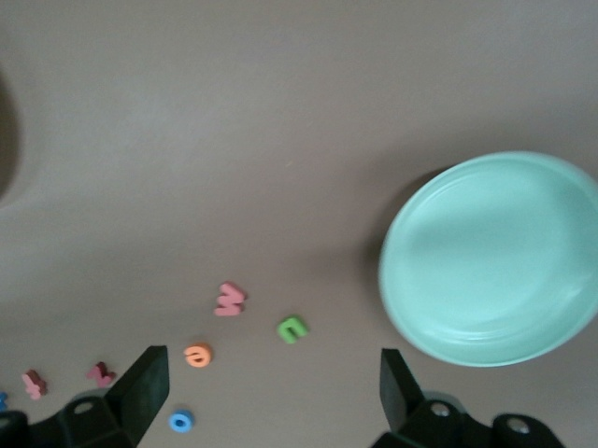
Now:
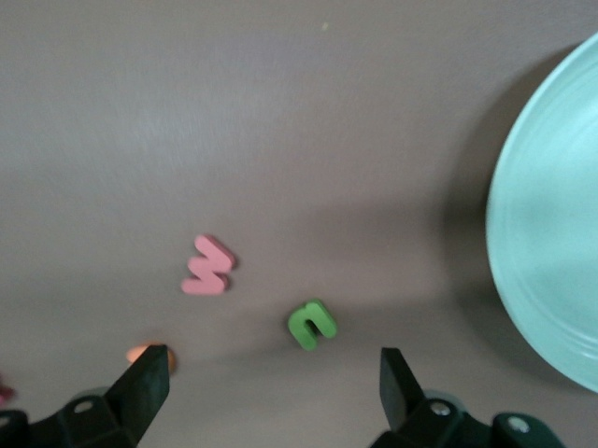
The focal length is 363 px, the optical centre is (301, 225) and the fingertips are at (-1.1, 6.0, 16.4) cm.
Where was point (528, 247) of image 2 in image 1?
[407, 276]
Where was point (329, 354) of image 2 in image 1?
[302, 345]
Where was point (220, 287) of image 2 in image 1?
[237, 311]
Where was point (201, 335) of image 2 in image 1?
[226, 338]
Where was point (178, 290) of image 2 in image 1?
[212, 314]
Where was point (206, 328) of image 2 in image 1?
[229, 334]
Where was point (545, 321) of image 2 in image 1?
[417, 318]
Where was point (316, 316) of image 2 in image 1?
[294, 324]
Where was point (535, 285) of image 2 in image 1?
[411, 297]
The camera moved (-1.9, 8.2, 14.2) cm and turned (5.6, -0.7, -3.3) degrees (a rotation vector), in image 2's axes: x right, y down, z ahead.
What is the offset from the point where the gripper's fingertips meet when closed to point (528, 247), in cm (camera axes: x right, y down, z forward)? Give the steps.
Match in image 1: (407, 276)
Lens distortion: small
With the camera's turn undone = (407, 276) rotated by (-5.6, 0.7, 3.3) degrees = (410, 319)
Shift in x = 410 − 528 = -118 px
Pixels from centre = 410 − 301 = 109 px
Depth = (focal length × move right − pixels from centre × move ahead) / shift = (363 × (-1.9) − 109 × 14.2) / (-118) = (-689.7 − 1547.8) / (-118) = -2237.5 / (-118) = 19.0 cm
Right of the camera = (x − centre x) × depth / focal length = (528 − 301) × 19.0 / 363 = 11.9 cm
Down from the camera = (y − centre y) × depth / focal length = (247 − 225) × 19.0 / 363 = 1.2 cm
Offset = (right, down, depth) − fingertips = (11.9, 1.2, 19.0) − (-1.1, 6.0, 16.4) = (13.0, -4.8, 2.6) cm
Is that point where the fingertips would close? no
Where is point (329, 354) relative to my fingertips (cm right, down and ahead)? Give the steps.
Match in image 1: (302, 345)
Lens distortion: small
With the camera's turn undone = (302, 345) rotated by (-5.6, 0.7, 3.3) degrees = (298, 386)
Shift in y = 386 − 354 = 32 px
Pixels from centre = 386 − 225 = 161 px
Depth = (focal length × move down − pixels from centre × move ahead) / shift = (363 × 8.2 − 161 × 14.2) / 32 = (2976.6 − 2286.2) / 32 = 690.4 / 32 = 21.6 cm
Right of the camera = (x − centre x) × depth / focal length = (329 − 301) × 21.6 / 363 = 1.7 cm
Down from the camera = (y − centre y) × depth / focal length = (354 − 225) × 21.6 / 363 = 7.7 cm
Offset = (right, down, depth) − fingertips = (1.7, 7.7, 21.6) − (-1.1, 6.0, 16.4) = (2.8, 1.7, 5.2) cm
Is that point where the fingertips would close? no
